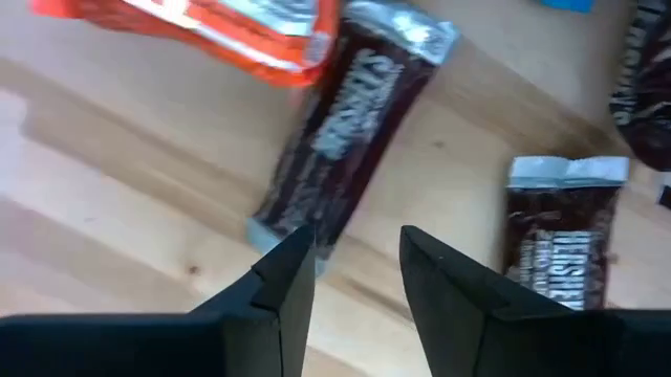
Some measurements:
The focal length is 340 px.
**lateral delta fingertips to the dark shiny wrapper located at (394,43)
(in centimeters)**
Right: 0.6 cm

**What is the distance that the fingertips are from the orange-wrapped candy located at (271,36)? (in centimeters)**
6.6 cm

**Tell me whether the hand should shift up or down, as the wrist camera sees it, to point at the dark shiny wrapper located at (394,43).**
Up

